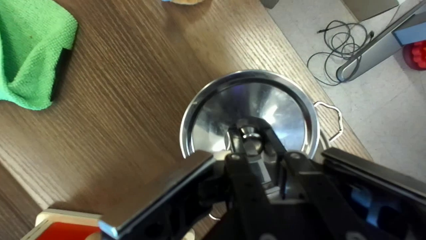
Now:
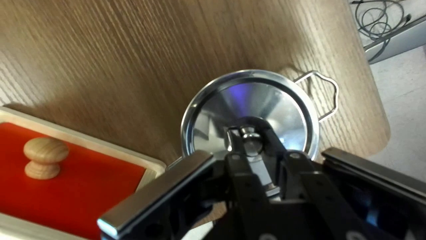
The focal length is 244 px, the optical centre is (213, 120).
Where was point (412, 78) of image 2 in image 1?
[392, 84]
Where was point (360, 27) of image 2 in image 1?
[332, 50]
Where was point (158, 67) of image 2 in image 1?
[173, 149]
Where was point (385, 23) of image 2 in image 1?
[353, 43]
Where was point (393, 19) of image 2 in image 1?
[359, 38]
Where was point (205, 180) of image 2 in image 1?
on the gripper
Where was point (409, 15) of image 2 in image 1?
[372, 32]
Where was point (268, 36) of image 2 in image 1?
hidden
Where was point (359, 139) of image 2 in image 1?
hidden
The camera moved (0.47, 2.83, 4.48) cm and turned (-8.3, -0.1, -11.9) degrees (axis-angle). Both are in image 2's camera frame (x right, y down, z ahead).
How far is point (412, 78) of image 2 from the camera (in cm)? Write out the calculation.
Match in image 1: (392, 84)
Lens distortion: small
Without the rotation = (392, 84) rotated by (8.3, 0.1, 11.9) degrees = (404, 86)
Parallax in x = 404 - 412 = -8 px, too small to triangulate
Depth by eye ≈ 101.0 cm
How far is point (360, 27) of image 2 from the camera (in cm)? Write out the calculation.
Match in image 1: (332, 50)
Lens distortion: small
Without the rotation = (332, 50) rotated by (8.3, 0.1, 11.9) degrees = (354, 38)
Parallax in y = 38 - 27 = 11 px
Pixels from centre = 38 - 120 = -82 px
Depth = (focal length · move down - pixels from centre · move ahead) / parallax = (244 · 2.83 - (-82) · 4.48) / 11 = (690.52 - (-367.36)) / 11 = 1057.88 / 11 = 96.2 cm
